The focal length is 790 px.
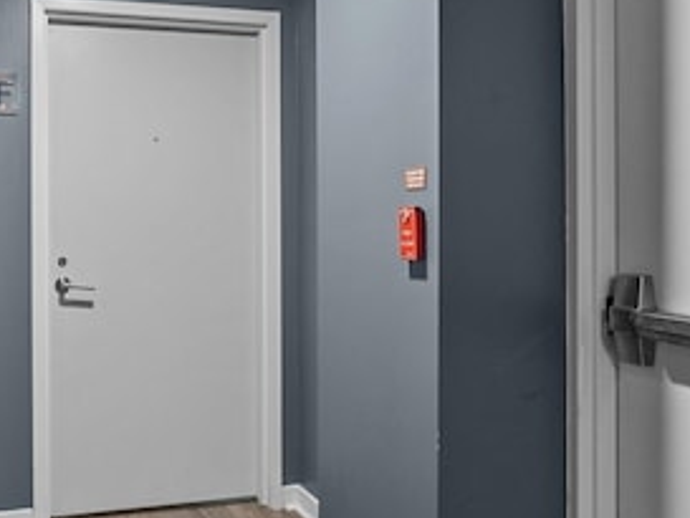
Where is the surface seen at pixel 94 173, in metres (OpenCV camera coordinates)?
(-1.05, -0.36, 3.17)

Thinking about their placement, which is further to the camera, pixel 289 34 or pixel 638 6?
pixel 289 34

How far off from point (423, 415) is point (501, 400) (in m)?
0.19

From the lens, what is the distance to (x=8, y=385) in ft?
9.90

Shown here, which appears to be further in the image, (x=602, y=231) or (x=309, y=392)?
(x=309, y=392)

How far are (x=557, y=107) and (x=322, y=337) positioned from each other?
3.29 ft

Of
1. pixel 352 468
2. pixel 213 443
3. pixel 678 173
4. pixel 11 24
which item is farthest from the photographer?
pixel 213 443

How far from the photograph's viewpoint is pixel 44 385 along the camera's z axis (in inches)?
121

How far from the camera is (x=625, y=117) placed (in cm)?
212

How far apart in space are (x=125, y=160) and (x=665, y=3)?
2.06 meters

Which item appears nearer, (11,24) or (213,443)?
(11,24)

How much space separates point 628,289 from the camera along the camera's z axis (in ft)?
6.96

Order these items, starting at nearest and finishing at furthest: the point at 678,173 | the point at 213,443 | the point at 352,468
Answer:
the point at 678,173, the point at 352,468, the point at 213,443

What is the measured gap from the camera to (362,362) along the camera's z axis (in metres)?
2.40

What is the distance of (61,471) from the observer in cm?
319

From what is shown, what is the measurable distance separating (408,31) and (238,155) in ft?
4.88

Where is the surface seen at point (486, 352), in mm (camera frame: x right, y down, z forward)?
(327, 226, 2088)

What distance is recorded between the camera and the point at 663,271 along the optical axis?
6.76ft

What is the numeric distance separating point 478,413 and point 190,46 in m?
2.04

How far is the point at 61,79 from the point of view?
310cm

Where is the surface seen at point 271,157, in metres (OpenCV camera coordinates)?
(-0.33, -0.44, 3.47)

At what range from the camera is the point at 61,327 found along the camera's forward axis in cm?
315

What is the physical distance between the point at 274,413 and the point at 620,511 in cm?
166
